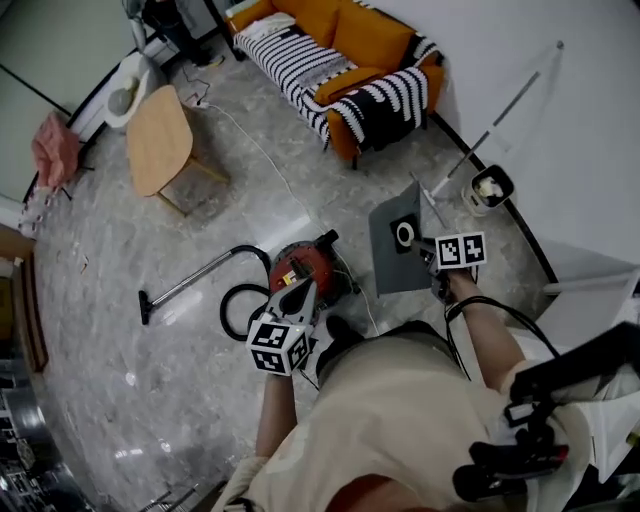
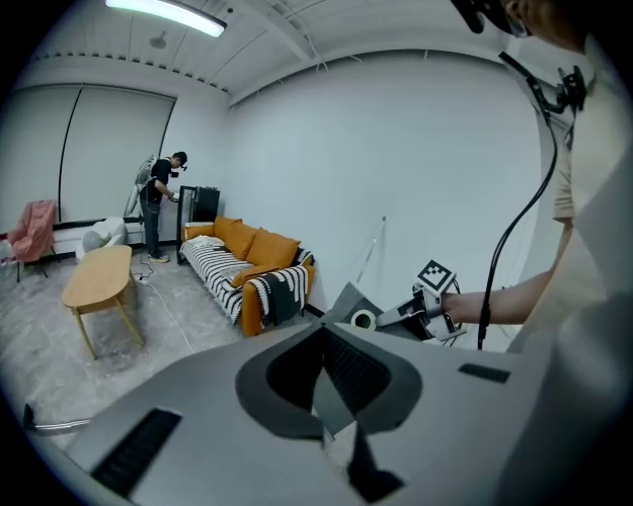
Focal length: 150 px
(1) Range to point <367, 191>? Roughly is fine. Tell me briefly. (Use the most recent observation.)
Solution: Close to 1.1 m.
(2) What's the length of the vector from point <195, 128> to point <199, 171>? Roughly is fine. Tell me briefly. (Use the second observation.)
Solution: 0.8 m
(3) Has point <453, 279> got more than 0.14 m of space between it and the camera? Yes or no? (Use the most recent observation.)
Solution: Yes.
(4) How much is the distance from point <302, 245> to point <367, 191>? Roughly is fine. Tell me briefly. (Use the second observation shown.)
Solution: Estimated: 0.8 m.
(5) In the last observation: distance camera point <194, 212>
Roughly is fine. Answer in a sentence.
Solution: It's 1.8 m away.
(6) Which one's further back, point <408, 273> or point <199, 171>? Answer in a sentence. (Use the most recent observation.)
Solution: Point <199, 171> is the farther one.
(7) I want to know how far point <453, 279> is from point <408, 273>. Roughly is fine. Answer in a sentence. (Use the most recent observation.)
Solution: I get 0.9 m.
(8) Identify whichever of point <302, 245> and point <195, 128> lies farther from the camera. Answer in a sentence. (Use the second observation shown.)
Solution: Point <195, 128>, it's more distant.
